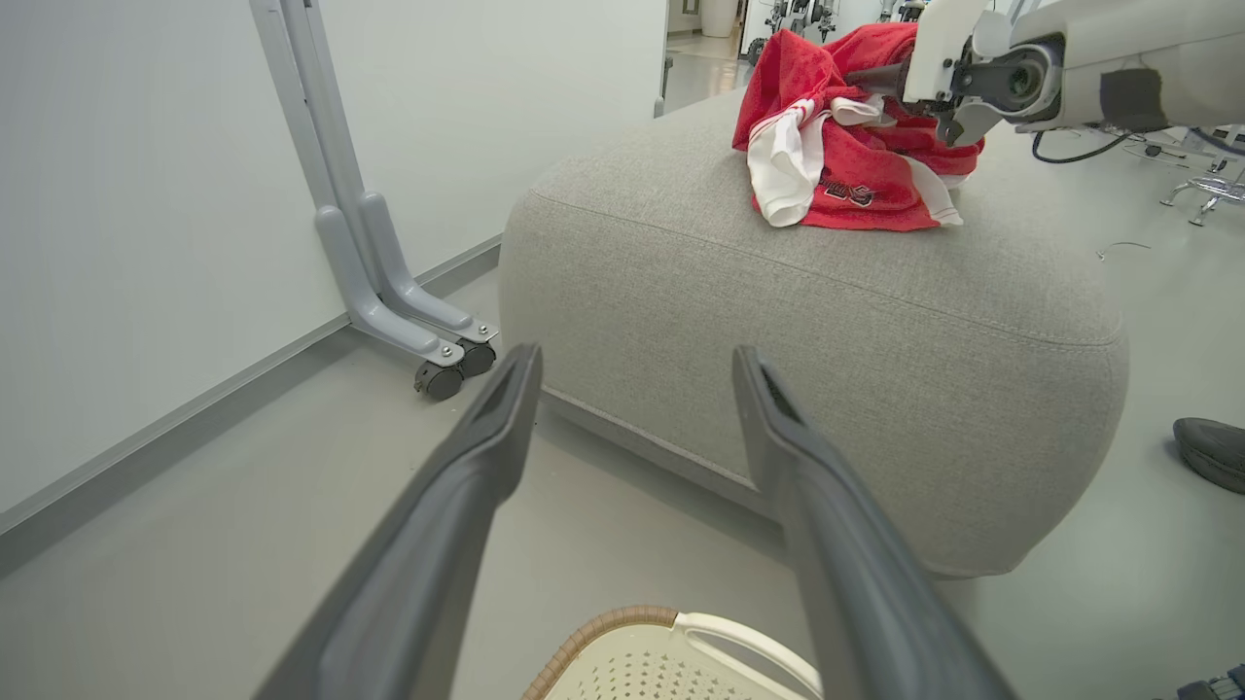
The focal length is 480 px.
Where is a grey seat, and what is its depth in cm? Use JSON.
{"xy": [778, 321], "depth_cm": 36.3}
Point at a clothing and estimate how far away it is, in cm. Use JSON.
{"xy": [846, 165], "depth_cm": 36.6}
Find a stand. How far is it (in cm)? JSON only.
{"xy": [409, 311], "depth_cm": 72.7}
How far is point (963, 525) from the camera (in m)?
0.361
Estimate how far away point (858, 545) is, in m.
0.064
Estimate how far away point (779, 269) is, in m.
0.364
